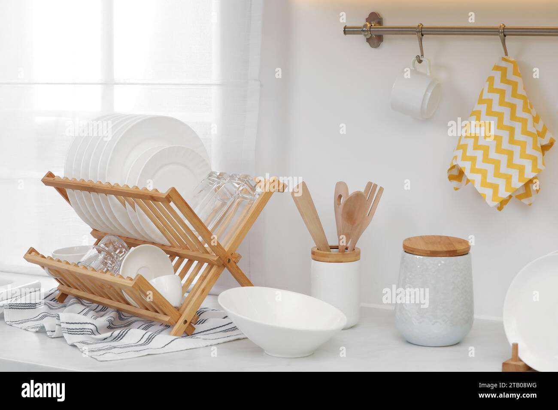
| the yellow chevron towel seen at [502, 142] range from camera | 1.77m. |
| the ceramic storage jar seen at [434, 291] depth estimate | 1.68m. |
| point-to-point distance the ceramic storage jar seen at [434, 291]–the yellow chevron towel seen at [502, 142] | 0.32m. |
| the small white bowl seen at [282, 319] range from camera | 1.75m. |
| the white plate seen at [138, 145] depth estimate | 1.85m. |
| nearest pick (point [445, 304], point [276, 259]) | Point [445, 304]. |
